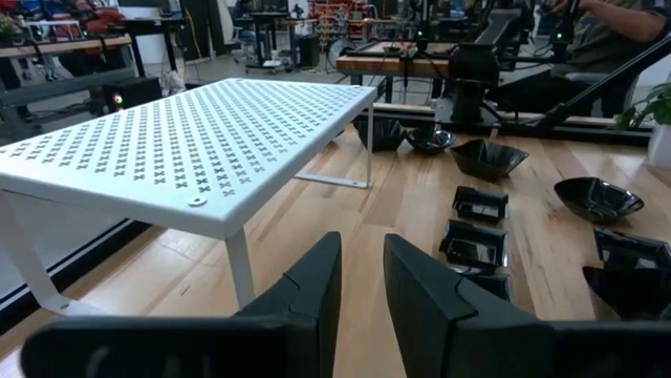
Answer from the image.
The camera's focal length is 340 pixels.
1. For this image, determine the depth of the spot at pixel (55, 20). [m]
2.555
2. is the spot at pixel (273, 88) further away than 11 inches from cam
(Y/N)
Y
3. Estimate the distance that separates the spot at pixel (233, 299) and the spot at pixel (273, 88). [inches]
10.7
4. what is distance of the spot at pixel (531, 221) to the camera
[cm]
40.4
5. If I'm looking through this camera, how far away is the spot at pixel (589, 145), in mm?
614
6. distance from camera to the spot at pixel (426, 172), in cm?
52.7
